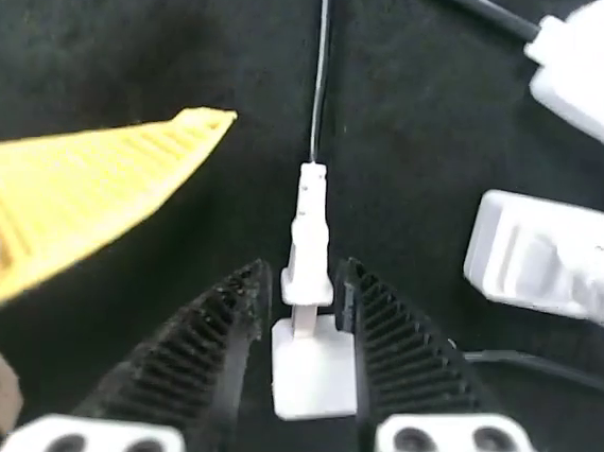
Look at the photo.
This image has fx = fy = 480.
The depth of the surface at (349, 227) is 15.5 centimetres.
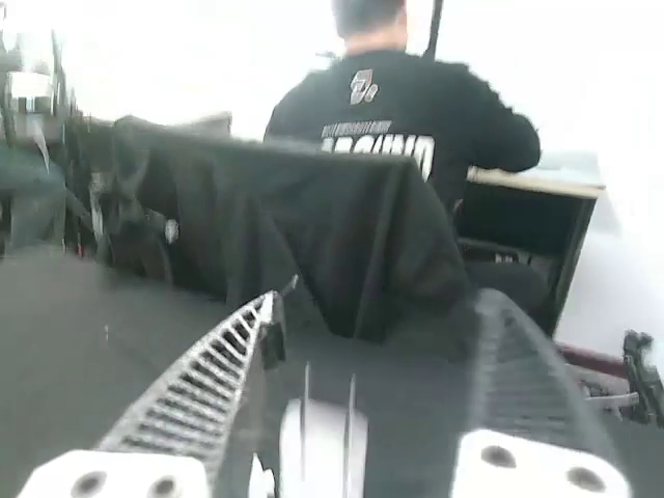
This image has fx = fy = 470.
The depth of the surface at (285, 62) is 173.7 centimetres.
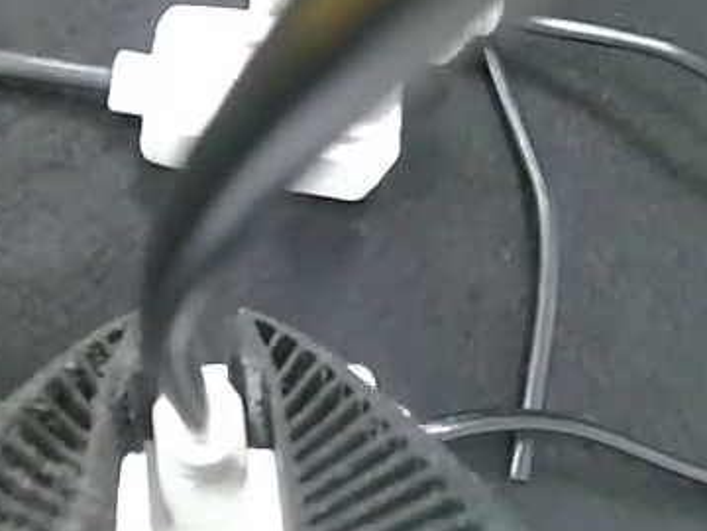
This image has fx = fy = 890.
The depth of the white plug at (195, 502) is 11.8 centimetres.
